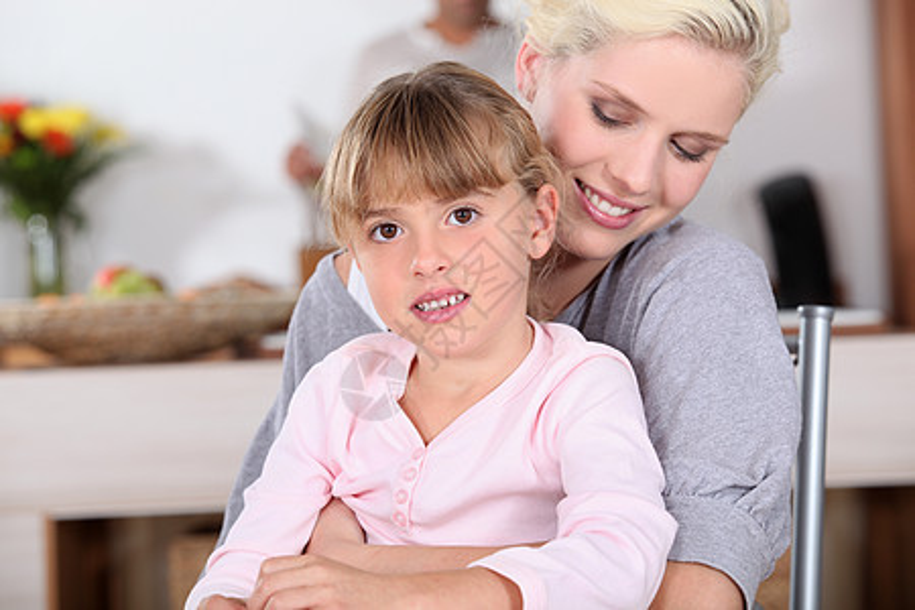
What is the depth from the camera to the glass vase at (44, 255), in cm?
299.4
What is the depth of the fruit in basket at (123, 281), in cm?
243.8
